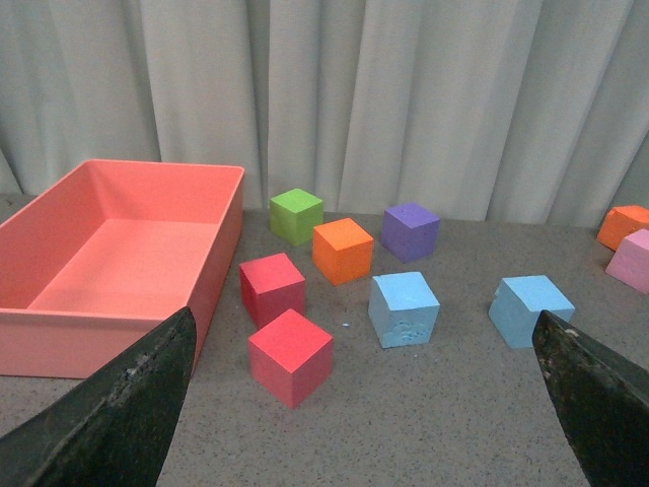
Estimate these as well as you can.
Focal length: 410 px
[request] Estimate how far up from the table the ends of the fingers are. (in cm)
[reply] 27.8
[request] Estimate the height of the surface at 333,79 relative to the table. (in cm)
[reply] 22.0
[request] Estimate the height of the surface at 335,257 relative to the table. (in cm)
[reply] 4.9
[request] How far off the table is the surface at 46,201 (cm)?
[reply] 9.2
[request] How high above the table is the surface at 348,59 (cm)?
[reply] 25.0
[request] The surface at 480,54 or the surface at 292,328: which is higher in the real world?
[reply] surface at 480,54
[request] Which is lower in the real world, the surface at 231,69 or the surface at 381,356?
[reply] surface at 381,356
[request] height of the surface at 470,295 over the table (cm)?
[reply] 0.0
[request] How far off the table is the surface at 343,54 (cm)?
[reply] 25.6
